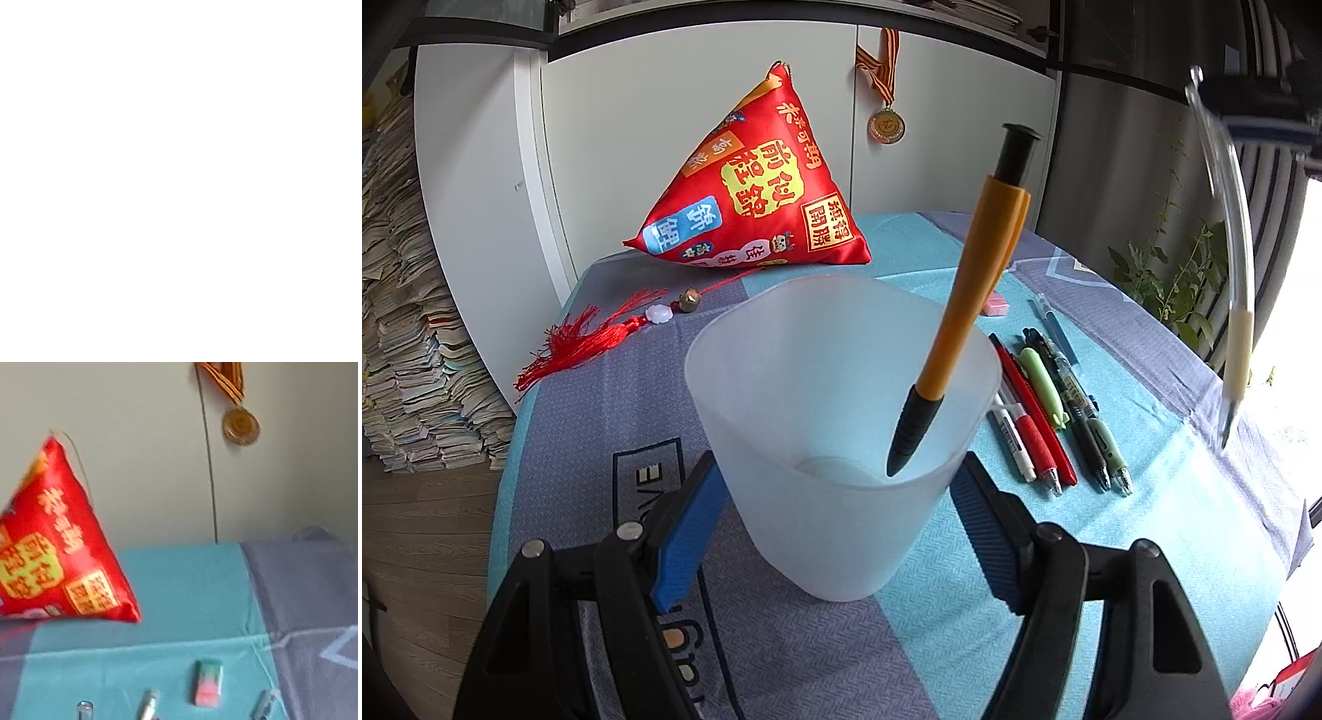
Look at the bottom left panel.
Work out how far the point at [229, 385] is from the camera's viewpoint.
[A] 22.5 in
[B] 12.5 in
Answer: A
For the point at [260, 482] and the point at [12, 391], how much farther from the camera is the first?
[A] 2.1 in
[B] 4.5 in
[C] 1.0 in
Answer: B
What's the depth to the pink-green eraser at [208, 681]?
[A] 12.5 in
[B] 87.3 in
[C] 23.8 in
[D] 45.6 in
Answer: A
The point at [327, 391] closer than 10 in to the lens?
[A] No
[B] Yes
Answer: A
